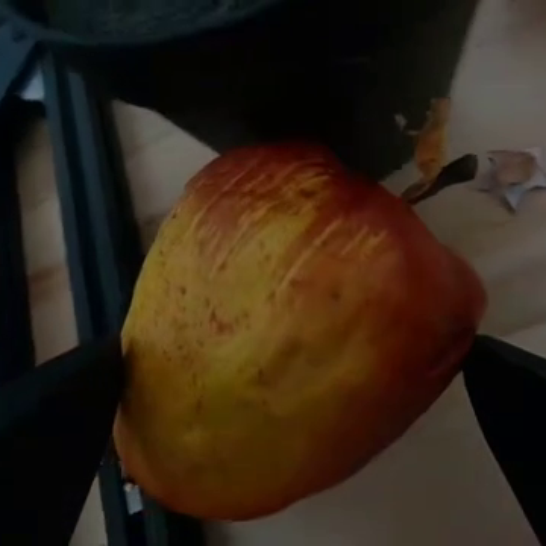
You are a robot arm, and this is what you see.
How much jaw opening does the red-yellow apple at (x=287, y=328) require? 62 millimeters.
